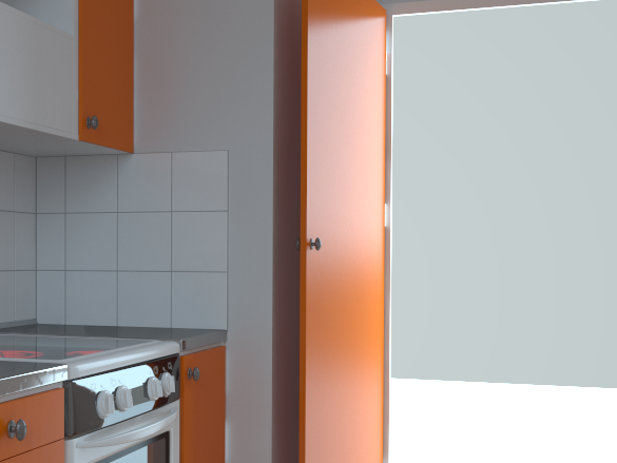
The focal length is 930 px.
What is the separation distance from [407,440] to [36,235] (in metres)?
8.74

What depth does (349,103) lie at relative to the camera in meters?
3.18

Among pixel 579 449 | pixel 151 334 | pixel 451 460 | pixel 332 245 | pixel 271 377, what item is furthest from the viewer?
pixel 579 449

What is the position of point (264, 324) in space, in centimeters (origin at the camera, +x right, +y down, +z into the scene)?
(-13, 28, 282)

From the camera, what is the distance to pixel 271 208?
2823 millimetres

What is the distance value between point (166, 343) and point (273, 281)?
0.51m

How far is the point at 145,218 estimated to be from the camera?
9.59ft

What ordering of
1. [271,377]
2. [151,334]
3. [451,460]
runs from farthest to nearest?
[451,460], [271,377], [151,334]

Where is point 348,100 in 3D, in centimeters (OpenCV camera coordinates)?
(13, -44, 317)

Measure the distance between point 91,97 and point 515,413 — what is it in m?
11.5

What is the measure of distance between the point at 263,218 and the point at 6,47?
36.3 inches

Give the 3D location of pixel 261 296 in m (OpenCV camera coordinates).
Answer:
(-0.14, 0.20, 2.82)

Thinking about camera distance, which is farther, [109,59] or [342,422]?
[342,422]

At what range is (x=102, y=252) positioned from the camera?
9.70 feet

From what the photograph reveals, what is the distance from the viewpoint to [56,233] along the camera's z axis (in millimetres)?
3000

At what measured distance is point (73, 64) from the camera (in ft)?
8.48

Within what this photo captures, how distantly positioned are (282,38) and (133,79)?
1.58 ft

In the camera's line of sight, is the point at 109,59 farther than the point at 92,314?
No

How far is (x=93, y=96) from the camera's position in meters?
2.67

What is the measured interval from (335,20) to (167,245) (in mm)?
901

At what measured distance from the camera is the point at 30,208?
118 inches

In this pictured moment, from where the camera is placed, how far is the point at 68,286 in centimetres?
299

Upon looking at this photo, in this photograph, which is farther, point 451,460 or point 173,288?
point 451,460
